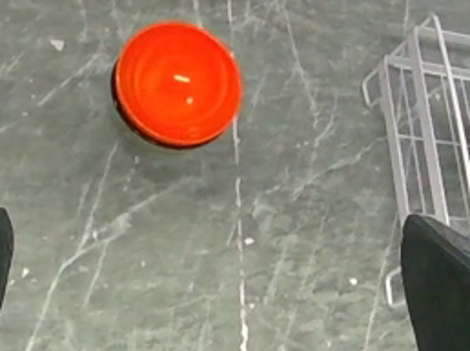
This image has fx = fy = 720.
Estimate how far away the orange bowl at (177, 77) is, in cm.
62.6
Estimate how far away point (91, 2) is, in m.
0.715
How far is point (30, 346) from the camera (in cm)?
56.2
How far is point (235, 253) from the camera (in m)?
0.658
